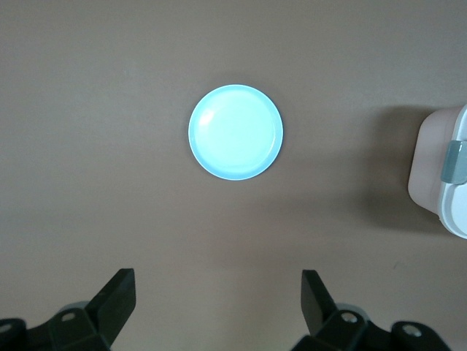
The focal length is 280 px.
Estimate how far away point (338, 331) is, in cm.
9.7
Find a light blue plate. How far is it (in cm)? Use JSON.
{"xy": [236, 131], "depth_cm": 56.9}
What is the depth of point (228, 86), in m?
0.543
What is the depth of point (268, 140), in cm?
57.0
